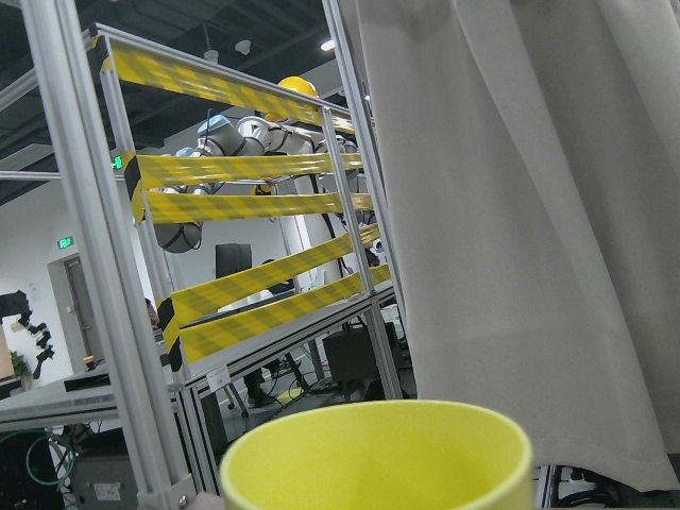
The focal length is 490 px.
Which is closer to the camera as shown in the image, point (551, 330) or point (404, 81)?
point (551, 330)

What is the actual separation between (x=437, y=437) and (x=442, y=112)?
32.94 inches

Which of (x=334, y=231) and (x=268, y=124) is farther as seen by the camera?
(x=334, y=231)

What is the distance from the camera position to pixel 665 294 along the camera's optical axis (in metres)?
0.737

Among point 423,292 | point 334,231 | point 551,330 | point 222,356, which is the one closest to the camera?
point 551,330

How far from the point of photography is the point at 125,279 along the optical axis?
16.13 inches

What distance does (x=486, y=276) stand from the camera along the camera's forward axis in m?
0.868

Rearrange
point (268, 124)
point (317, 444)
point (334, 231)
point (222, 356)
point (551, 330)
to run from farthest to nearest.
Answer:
point (334, 231), point (268, 124), point (222, 356), point (551, 330), point (317, 444)

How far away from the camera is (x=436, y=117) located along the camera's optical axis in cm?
90.6

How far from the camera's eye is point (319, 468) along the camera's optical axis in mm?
145

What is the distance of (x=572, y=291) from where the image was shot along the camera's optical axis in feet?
2.538

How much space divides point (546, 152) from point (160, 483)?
0.648 m

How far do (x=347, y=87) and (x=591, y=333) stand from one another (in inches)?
23.57

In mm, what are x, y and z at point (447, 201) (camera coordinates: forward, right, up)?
(895, 196, 101)

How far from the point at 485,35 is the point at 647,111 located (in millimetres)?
257

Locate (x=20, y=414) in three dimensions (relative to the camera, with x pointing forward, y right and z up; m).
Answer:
(1.592, -1.036, -0.513)

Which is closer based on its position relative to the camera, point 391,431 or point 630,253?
point 391,431

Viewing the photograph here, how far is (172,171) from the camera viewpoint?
4.570ft

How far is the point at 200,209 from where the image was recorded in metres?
1.460

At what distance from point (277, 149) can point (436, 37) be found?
125.3cm

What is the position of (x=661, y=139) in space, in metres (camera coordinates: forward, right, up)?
(0.653, 0.427, 0.156)

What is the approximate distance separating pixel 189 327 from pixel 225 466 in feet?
4.194

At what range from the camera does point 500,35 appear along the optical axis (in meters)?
0.759
